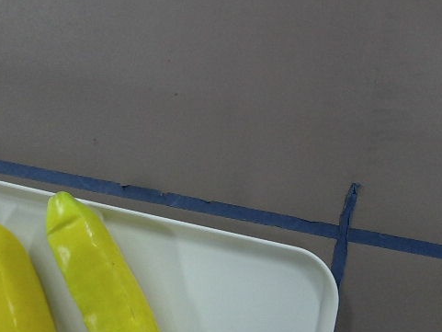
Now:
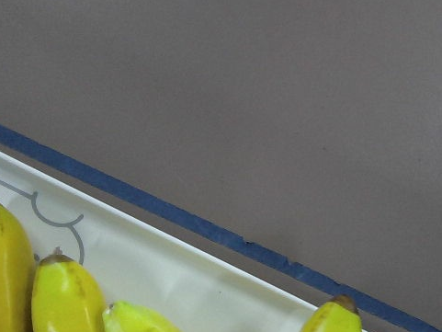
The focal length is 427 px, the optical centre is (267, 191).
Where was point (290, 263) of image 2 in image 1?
[163, 194]
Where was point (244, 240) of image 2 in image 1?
[121, 185]
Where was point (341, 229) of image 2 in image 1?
[203, 156]
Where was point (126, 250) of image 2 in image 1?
[28, 215]
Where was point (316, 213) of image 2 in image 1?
[178, 148]
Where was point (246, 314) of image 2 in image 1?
[132, 243]
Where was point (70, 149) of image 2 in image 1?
out of view
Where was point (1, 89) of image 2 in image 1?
out of view
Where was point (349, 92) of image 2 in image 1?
[189, 41]
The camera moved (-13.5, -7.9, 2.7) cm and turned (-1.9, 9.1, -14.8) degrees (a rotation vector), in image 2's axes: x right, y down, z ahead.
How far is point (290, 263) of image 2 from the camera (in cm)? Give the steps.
In image 1: (163, 194)
Lens distortion: small
With the camera's turn undone = (163, 194) rotated by (1.9, -9.1, 14.8) degrees = (93, 143)
Disparity in x = 93 − 290 = -197 px
Pixels from centre = 93 − 267 = -174 px
Depth = (focal length × move right − pixels from centre × move ahead) ÷ disparity = (427 × (-13.5) − (-174) × 2.7) ÷ (-197) = (-5764.5 − (-469.8)) ÷ (-197) = -5294.7 ÷ (-197) = 26.9 cm
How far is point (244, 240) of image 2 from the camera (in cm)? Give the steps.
In image 1: (121, 185)
Lens distortion: small
With the camera's turn undone = (121, 185) rotated by (1.9, -9.1, 14.8) degrees = (49, 121)
Disparity in x = 49 − 244 = -195 px
Pixels from centre = 49 − 267 = -218 px
Depth = (focal length × move right − pixels from centre × move ahead) ÷ disparity = (427 × (-13.5) − (-218) × 2.7) ÷ (-195) = (-5764.5 − (-588.6)) ÷ (-195) = -5175.9 ÷ (-195) = 26.5 cm
